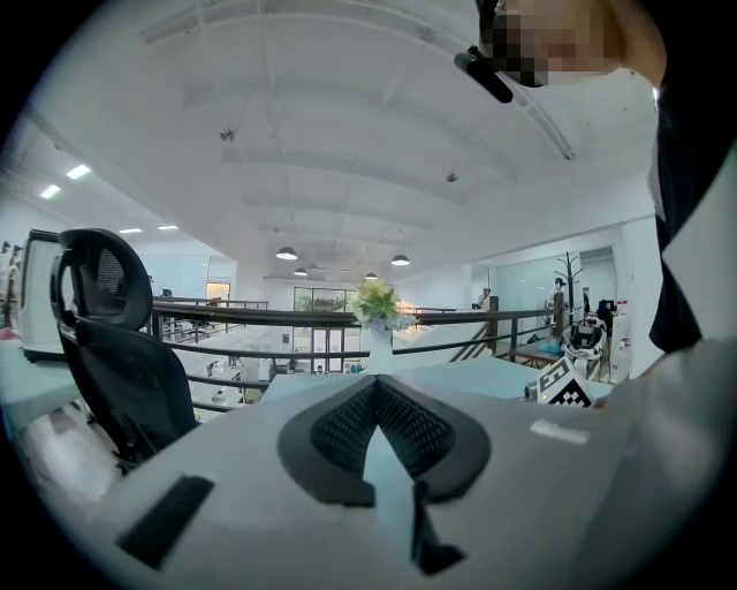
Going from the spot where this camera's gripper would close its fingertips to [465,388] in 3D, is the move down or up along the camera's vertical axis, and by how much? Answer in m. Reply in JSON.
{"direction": "down", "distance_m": 0.329}

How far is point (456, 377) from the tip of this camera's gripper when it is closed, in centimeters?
77.2

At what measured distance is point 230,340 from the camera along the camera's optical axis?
3.316 m

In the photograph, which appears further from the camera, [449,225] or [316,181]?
[449,225]

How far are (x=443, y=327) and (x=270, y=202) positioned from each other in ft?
15.835

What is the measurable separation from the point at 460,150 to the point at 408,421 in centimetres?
367.2

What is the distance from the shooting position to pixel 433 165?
282.6cm

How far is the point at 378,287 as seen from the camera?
492 millimetres

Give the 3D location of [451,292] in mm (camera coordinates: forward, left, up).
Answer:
(4459, -2095, -25)

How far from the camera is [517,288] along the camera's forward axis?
155.84 inches

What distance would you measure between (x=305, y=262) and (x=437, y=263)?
4.525 meters

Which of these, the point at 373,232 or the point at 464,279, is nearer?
the point at 464,279

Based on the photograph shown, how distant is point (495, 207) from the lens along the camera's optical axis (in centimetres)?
308.0

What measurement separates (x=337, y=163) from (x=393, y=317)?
355.1 centimetres

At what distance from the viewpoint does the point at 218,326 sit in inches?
138.71

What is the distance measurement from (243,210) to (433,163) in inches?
180.35

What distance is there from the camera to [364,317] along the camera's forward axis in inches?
21.13

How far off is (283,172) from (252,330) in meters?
4.528

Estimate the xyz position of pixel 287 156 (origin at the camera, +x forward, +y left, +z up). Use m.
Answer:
(2.542, 1.611, 2.507)

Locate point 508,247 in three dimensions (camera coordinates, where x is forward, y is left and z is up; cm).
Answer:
(290.9, -267.0, 87.8)

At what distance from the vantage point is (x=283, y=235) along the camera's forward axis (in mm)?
4853

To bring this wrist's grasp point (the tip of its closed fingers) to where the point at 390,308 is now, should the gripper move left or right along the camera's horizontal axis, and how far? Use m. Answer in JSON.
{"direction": "right", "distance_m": 0.042}

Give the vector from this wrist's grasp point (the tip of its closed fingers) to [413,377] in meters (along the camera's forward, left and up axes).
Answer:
(0.608, -0.169, -0.331)

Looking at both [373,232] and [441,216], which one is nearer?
[441,216]

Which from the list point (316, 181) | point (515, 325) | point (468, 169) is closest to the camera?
point (515, 325)

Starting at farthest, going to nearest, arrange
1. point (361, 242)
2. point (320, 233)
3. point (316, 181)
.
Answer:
point (361, 242), point (320, 233), point (316, 181)

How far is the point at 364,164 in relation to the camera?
2936 mm
